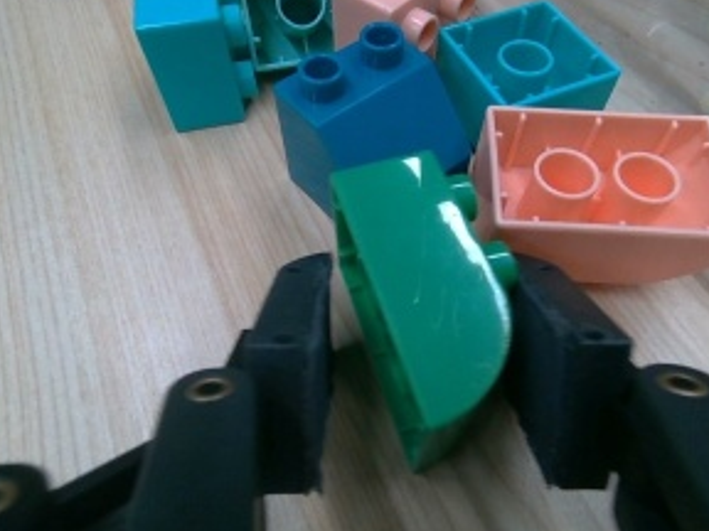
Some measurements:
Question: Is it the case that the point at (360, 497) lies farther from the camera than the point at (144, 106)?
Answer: No.

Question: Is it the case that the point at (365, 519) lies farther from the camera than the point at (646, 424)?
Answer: Yes.

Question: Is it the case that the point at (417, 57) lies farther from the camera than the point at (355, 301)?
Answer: Yes.

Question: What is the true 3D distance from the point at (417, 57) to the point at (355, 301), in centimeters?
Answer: About 5.9 cm.

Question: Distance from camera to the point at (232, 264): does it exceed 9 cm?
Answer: Yes.

